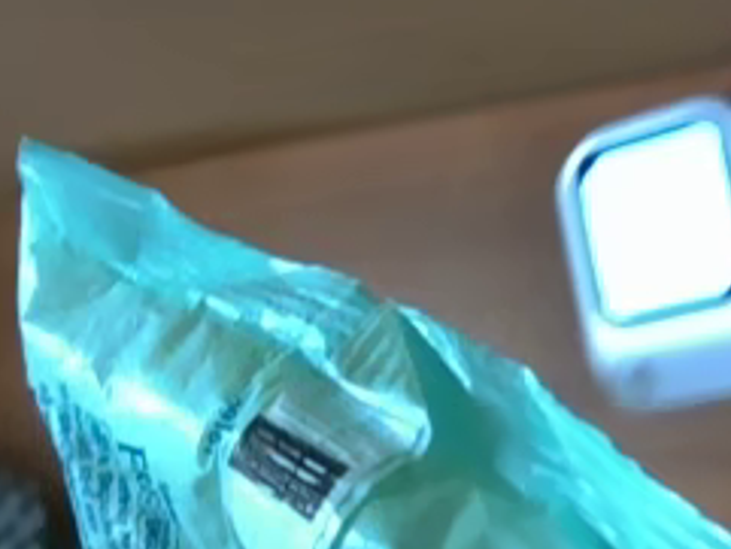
[INFO] range to the spot at pixel 244,171: 72.4cm
[INFO] the spot at pixel 498,34 z-depth: 55.5cm
[INFO] farther object (the spot at pixel 162,468 | the spot at pixel 450,25): the spot at pixel 450,25
